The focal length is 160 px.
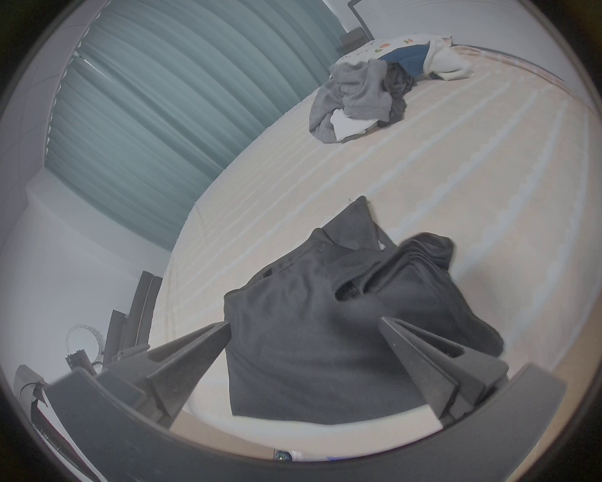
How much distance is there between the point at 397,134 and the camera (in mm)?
236

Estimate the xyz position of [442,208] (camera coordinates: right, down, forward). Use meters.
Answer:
(0.159, -0.036, 0.144)

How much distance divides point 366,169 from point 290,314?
245mm

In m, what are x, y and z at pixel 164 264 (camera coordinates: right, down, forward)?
(-1.976, 0.331, 1.913)

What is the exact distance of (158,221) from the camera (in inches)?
66.02

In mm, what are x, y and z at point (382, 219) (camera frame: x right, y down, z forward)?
(101, -28, 188)

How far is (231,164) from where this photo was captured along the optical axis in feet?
3.70

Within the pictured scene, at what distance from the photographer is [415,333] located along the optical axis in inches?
2.56

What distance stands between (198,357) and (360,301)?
0.449 ft

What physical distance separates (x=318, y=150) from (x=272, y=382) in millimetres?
452

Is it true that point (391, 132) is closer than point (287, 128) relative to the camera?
Yes

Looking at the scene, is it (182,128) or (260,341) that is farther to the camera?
(182,128)

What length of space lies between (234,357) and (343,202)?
289 millimetres

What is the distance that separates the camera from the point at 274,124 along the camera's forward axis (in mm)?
991

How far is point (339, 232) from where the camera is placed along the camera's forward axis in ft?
0.67

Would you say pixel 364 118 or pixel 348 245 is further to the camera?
pixel 364 118

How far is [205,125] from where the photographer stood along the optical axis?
3.654 ft

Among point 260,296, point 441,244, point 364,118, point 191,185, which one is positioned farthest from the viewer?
point 191,185

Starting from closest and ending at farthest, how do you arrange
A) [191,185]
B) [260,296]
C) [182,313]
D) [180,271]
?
[260,296]
[182,313]
[180,271]
[191,185]

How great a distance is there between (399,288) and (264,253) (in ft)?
0.75

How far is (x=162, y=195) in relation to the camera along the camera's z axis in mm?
1466

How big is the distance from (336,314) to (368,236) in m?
0.09

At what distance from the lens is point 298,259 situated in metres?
0.22
